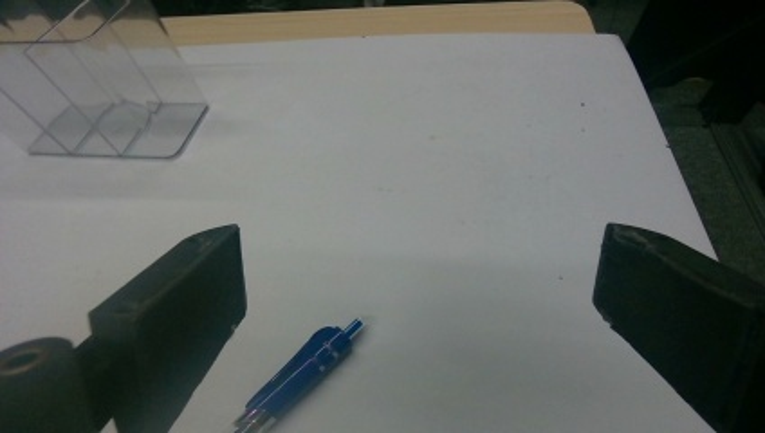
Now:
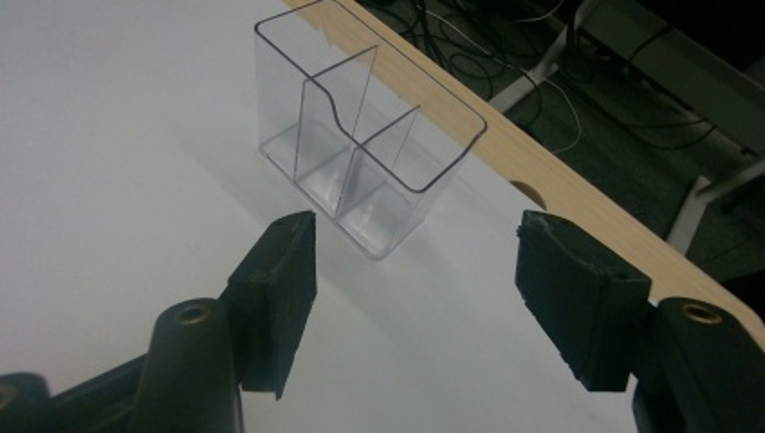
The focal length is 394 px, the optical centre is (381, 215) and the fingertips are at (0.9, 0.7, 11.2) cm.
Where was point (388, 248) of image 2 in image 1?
[180, 144]
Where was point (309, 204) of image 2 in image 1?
[98, 161]
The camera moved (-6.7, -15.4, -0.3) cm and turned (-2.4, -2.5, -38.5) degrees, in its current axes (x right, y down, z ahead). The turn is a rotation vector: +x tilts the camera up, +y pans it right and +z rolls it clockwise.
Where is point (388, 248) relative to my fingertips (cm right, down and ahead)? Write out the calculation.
Match in image 1: (180, 144)
Lens distortion: small
Corrected for the turn = (180, 144) rotated by (2.4, 2.5, 38.5) degrees = (289, 25)
Disparity in y = 25 − 248 = -223 px
Pixels from centre = 25 − 215 = -190 px
Depth = (focal length × move down − pixels from centre × move ahead) ÷ disparity = (394 × (-15.4) − (-190) × (-0.3)) ÷ (-223) = (-6067.6 − 57) ÷ (-223) = -6124.6 ÷ (-223) = 27.5 cm
Right of the camera = (x − centre x) × depth ÷ focal length = (388 − 381) × 27.5 ÷ 394 = 0.5 cm
Down from the camera = (y − centre y) × depth ÷ focal length = (248 − 215) × 27.5 ÷ 394 = 2.3 cm
From the fingertips = (right, down, depth) − fingertips = (0.5, 2.3, 27.5) − (0.9, 0.7, 11.2) = (-0.4, 1.6, 16.3) cm
If I closed now, would that point be between the fingertips? no
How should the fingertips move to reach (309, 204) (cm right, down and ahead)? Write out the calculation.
Match in image 1: (98, 161)
Lens distortion: small
Corrected for the turn = (98, 161) rotated by (2.4, 2.5, 38.5) degrees = (216, -11)
Disparity in y = -11 − 204 = -215 px
Pixels from centre = -11 − 215 = -226 px
Depth = (focal length × move down − pixels from centre × move ahead) ÷ disparity = (394 × (-15.4) − (-226) × (-0.3)) ÷ (-215) = (-6067.6 − 67.8) ÷ (-215) = -6135.4 ÷ (-215) = 28.5 cm
Right of the camera = (x − centre x) × depth ÷ focal length = (309 − 381) × 28.5 ÷ 394 = -5.2 cm
Down from the camera = (y − centre y) × depth ÷ focal length = (204 − 215) × 28.5 ÷ 394 = -0.8 cm
From the fingertips = (right, down, depth) − fingertips = (-5.2, -0.8, 28.5) − (0.9, 0.7, 11.2) = (-6.1, -1.5, 17.3) cm
If I closed now, would that point be between the fingertips? no
